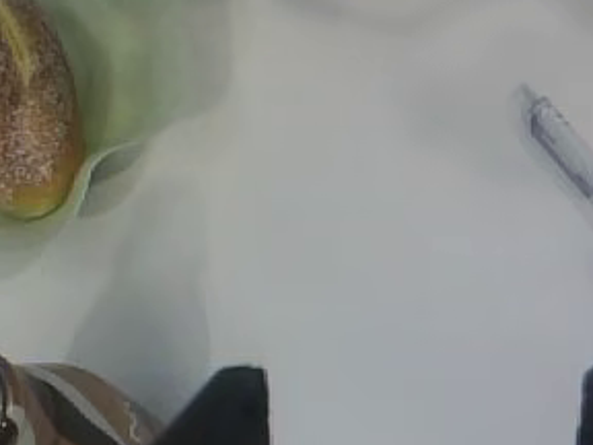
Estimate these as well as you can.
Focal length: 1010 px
Query: Tell me the distance between the surface at column 147, row 163 and the surface at column 243, row 141.
Result: about 4.5 centimeters
Query: Depth of the surface at column 243, row 141 from the viewer?
Result: about 47.1 centimeters
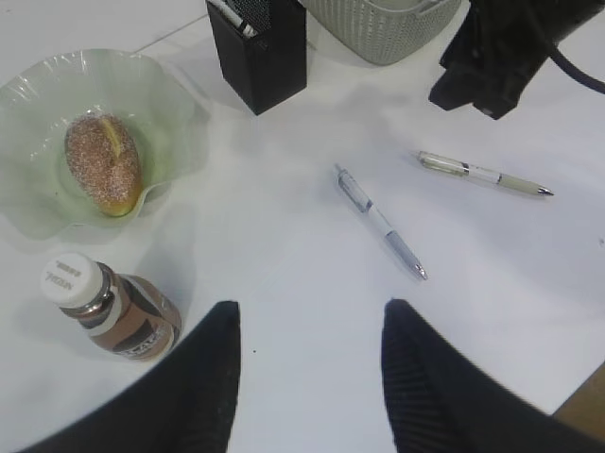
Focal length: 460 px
Query: Tell me the distance between the surface at column 395, row 365 and the surface at column 294, row 38.
Result: about 42.1 centimeters
Query: Depth of the surface at column 568, row 207 from the viewer?
Result: about 47.3 centimeters
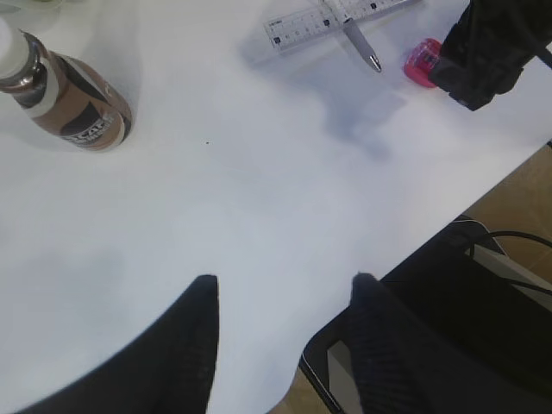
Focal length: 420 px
Query: Tell me the distance between the surface at column 13, row 158 and the surface at column 395, row 234.
Result: about 34.5 centimeters
Query: Depth of the surface at column 395, row 234 from the viewer?
Result: about 38.3 centimeters
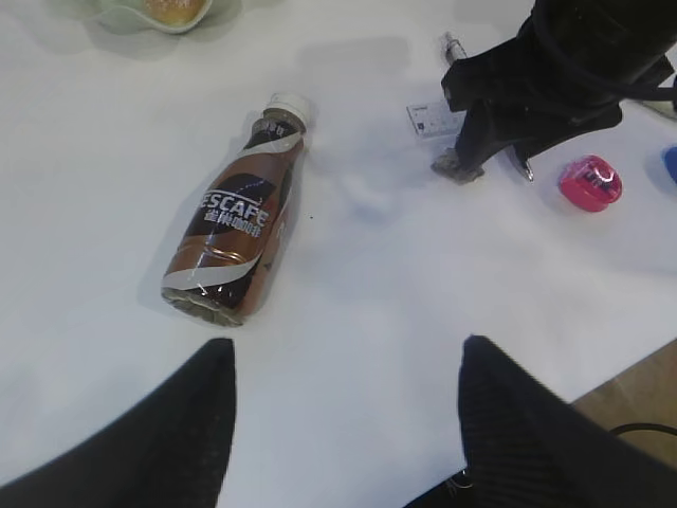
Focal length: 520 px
Query: Tell me the distance between the surface at column 184, row 74 and the surface at column 360, row 101.
Result: about 14.1 centimeters
Query: Depth of the surface at column 462, row 165 from the viewer?
Result: about 37.2 centimeters
